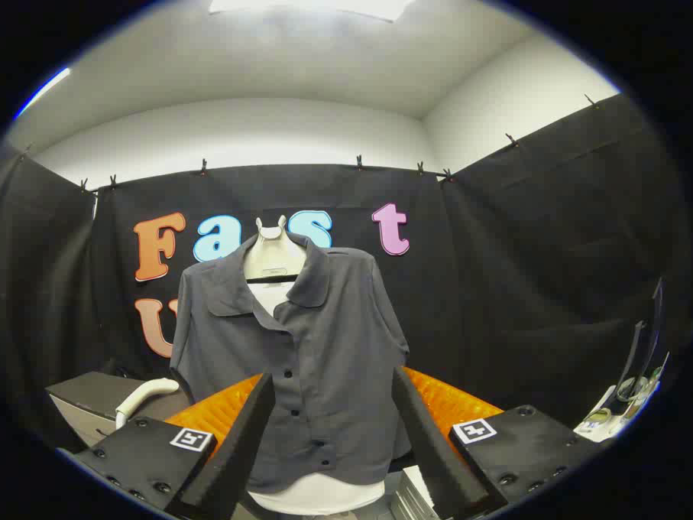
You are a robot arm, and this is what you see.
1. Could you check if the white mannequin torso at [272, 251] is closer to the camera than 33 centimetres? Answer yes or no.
no
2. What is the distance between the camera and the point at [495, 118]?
127.6 centimetres
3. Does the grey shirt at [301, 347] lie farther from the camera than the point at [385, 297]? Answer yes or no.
no
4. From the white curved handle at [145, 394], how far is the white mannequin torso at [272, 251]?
56.3 centimetres
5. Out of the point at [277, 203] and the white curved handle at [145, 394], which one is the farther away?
the point at [277, 203]
